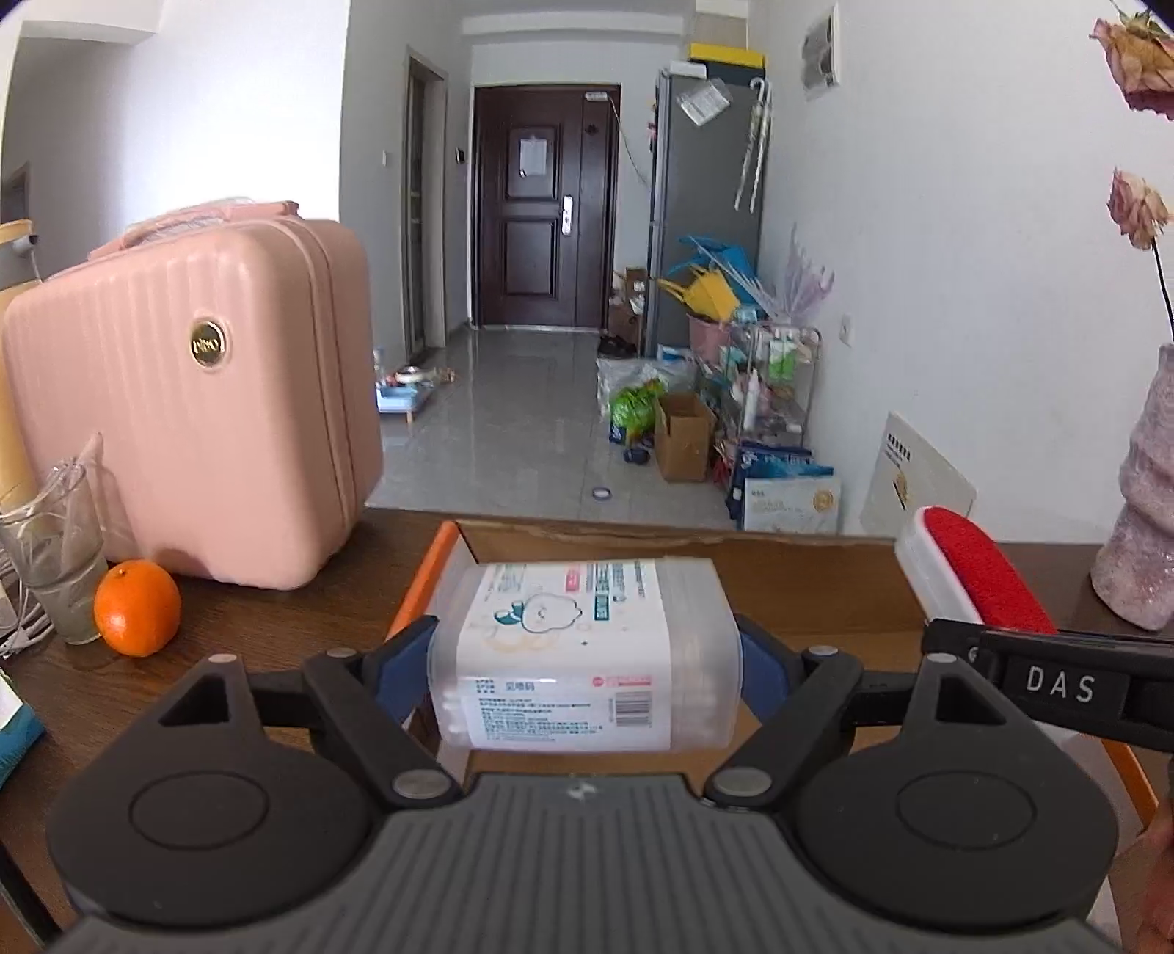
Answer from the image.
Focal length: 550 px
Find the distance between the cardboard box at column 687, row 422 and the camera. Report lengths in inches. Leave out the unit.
81
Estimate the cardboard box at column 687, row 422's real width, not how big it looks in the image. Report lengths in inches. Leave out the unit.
9
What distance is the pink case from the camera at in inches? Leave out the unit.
11
